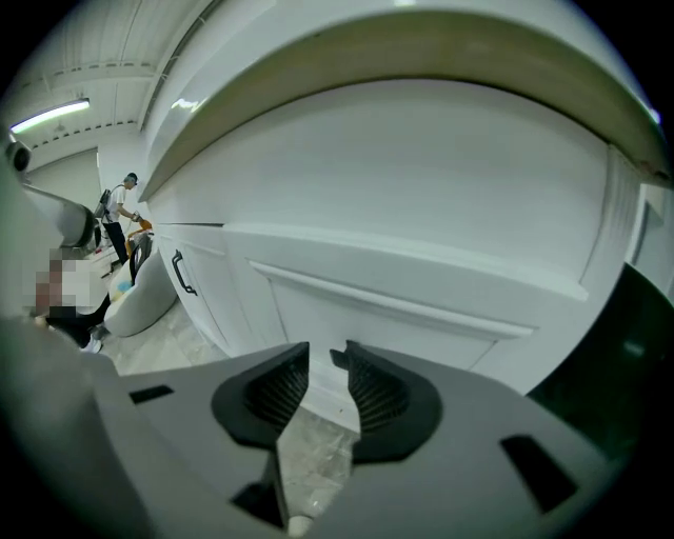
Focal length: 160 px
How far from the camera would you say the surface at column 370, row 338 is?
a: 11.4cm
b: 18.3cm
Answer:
a: 11.4cm
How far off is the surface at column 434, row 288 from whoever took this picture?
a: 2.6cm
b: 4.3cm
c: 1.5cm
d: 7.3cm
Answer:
d: 7.3cm
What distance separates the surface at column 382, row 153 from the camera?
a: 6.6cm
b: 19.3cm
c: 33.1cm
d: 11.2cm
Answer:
a: 6.6cm
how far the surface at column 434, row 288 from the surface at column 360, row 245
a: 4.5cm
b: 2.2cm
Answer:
a: 4.5cm
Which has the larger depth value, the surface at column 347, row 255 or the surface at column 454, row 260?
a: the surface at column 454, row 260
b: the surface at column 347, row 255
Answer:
b: the surface at column 347, row 255
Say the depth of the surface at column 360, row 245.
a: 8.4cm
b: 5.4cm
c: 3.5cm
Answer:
a: 8.4cm
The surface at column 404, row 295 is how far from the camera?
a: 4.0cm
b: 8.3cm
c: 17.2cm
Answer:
b: 8.3cm
